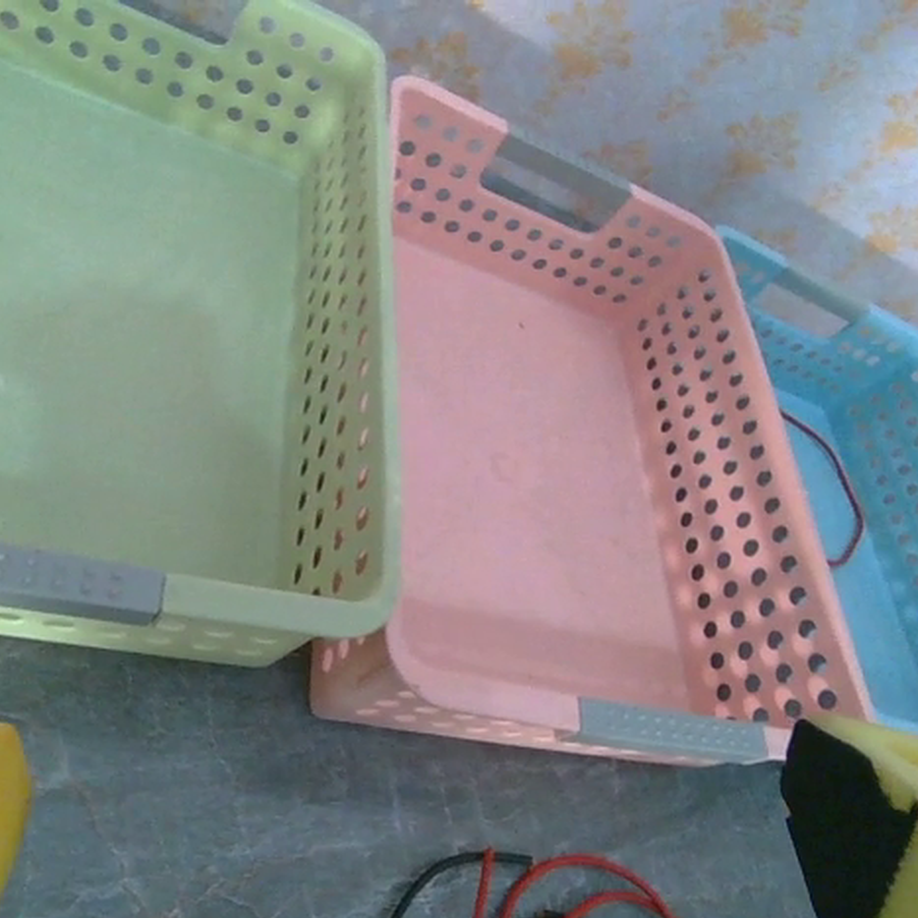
Using clock directions with 12 straight ahead, is the pink basket at pixel (618, 594) nearer 3 o'clock or 9 o'clock for someone in front of the camera facing it?
Answer:
9 o'clock
For the longest reach from an image edge to the green basket at pixel (83, 244), should the arm enter from the right or left edge?
Answer:
right
Of the two sideways gaps around the green basket at pixel (83, 244), is the gap to the left border the larger one?
Answer:
no
If someone blew on the pink basket at pixel (618, 594) from the side facing away from the middle of the photo, which way would it drift in the image, left or right?
Answer:
left
